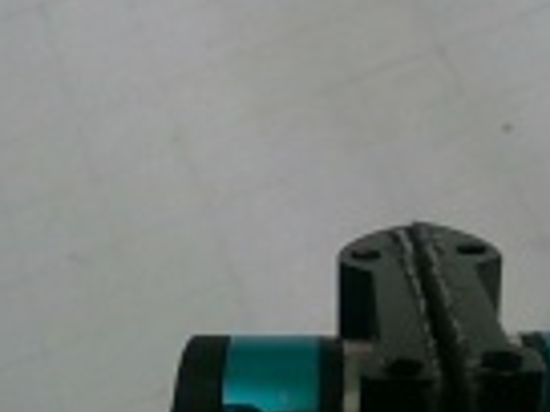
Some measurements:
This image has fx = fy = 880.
Out of the point at (337,30) and the point at (309,389), closest to the camera is the point at (309,389).
From where the picture was taken, the point at (192,292) is about 210 millimetres away.
The camera is separated from the point at (224,26) by 242 millimetres.
From the lens, the point at (511,199) is about 209 millimetres away.
The point at (228,98) is at a depth of 232 millimetres.
The point at (18,159) appears at a camera distance of 232 millimetres.
The distance separating the point at (511,199) and the point at (337,30) is roughly 66 millimetres.
